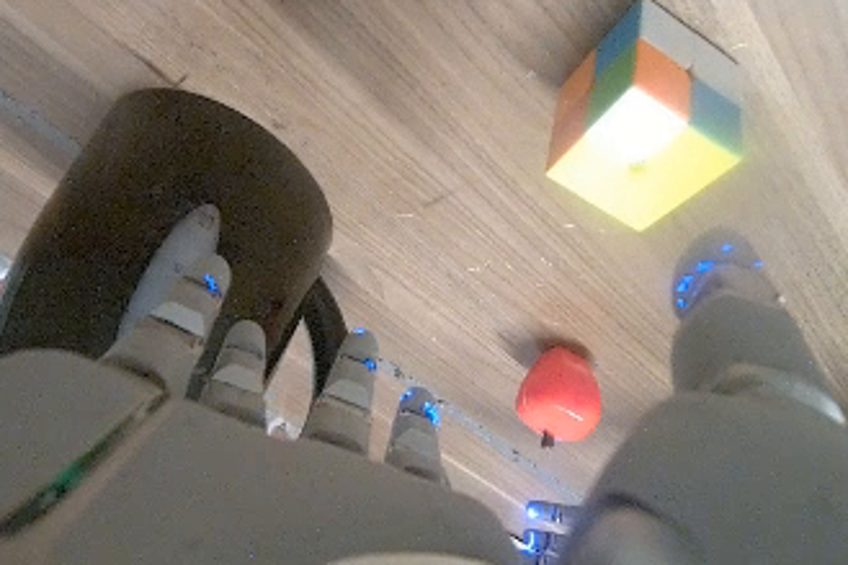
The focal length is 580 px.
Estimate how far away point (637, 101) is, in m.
0.19
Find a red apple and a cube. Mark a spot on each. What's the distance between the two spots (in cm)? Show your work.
Red apple: at (558, 385), depth ~ 39.2 cm
Cube: at (648, 112), depth ~ 19.3 cm
Offset in the image plane ~ 11.3 cm
Depth offset = 39.2 - 19.3 = 19.9 cm
Straight-line distance = sqrt(offset in the image plane**2 + depth offset**2) = sqrt(11.3**2 + 19.9**2) = 22.9 cm
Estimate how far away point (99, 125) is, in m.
0.36
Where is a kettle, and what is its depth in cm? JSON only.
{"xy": [153, 230], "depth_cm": 28.0}
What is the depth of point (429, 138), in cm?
29.5
